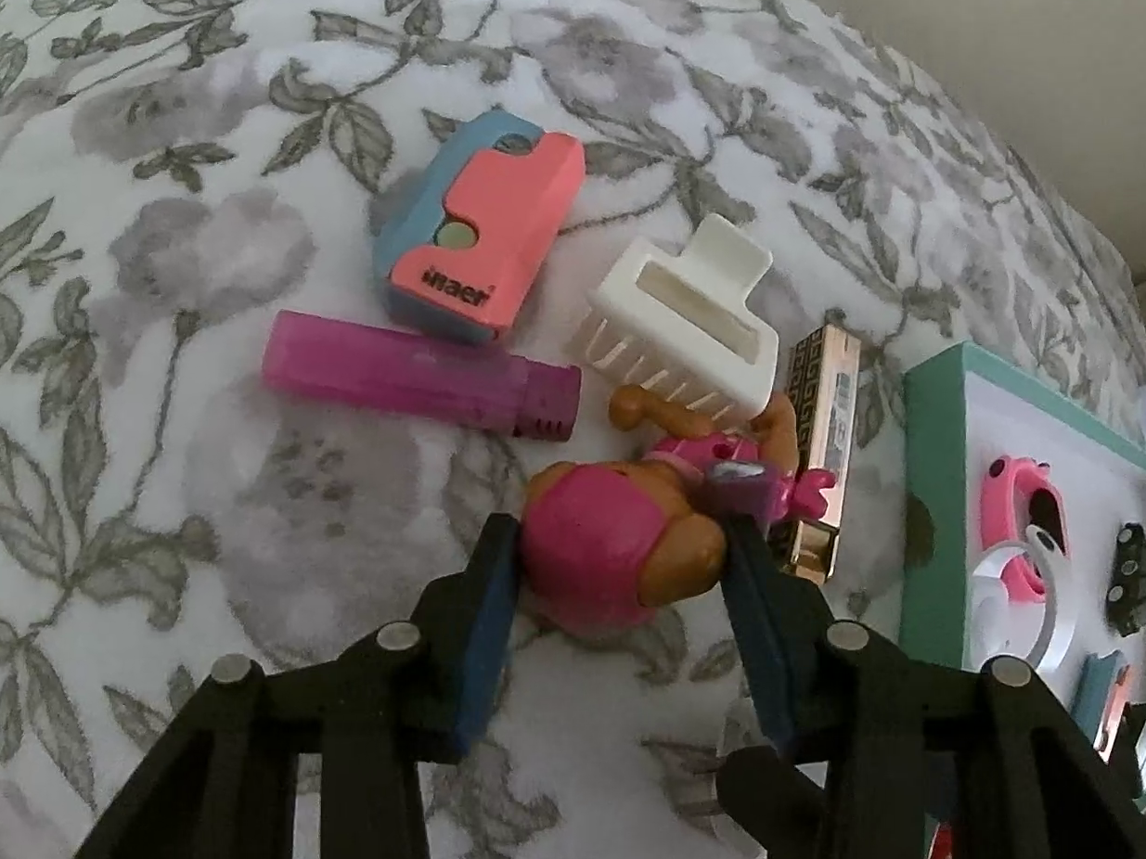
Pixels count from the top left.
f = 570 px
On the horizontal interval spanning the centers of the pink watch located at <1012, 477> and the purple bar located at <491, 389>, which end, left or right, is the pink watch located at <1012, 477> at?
right
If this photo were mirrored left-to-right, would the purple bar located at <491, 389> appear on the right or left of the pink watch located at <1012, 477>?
right
